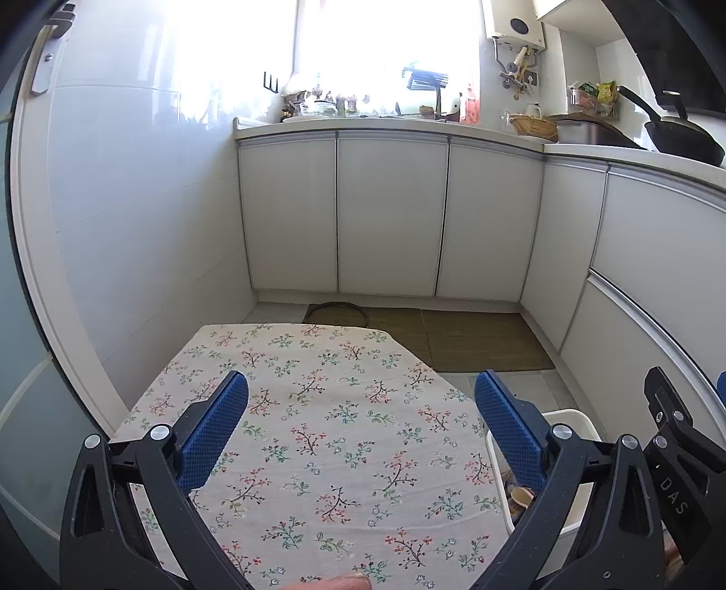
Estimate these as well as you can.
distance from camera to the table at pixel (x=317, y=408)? ~42.0 centimetres
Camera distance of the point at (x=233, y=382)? ~9.6 centimetres
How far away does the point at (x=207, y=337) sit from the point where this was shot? ~57.1 centimetres
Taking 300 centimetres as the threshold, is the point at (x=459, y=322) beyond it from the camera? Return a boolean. false
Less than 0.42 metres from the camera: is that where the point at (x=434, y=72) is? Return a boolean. false
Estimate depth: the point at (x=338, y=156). ~90.3 centimetres
